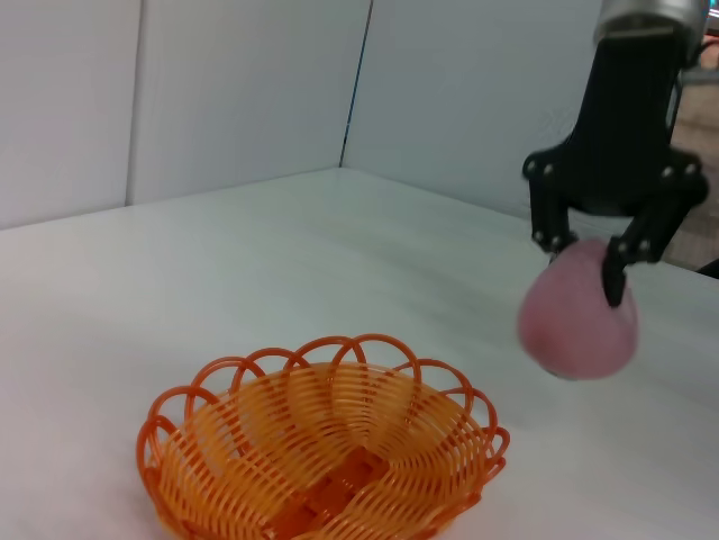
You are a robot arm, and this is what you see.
<question>Which one is deeper in the image, pixel (151,257) or pixel (398,243)?</question>
<answer>pixel (398,243)</answer>
<question>Is pixel (351,331) farther from the camera than pixel (452,206)?</question>
<answer>no</answer>
<question>Looking at this photo, what's the depth of pixel (312,314) (centimetres)?</question>
<answer>45.4 cm</answer>
<question>Determine whether pixel (560,56) or pixel (67,212) is closer to the camera.</question>
<answer>pixel (67,212)</answer>
<question>Distance between pixel (560,56) and pixel (67,212) please
(in centimetres)</question>
<answer>51.8 cm</answer>
